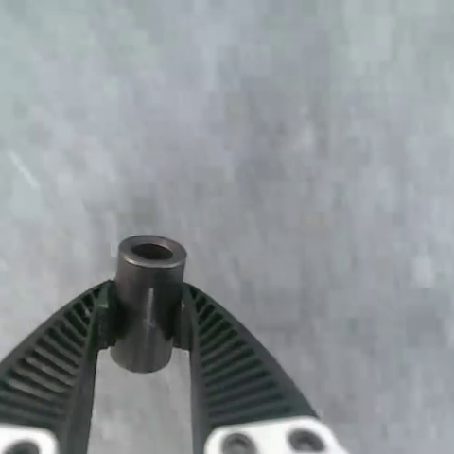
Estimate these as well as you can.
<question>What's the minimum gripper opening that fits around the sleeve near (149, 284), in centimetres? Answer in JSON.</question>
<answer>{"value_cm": 1.7}</answer>
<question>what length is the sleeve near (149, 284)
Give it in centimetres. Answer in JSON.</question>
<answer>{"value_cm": 3.9}</answer>
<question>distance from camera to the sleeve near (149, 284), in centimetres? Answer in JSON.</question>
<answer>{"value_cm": 11.0}</answer>
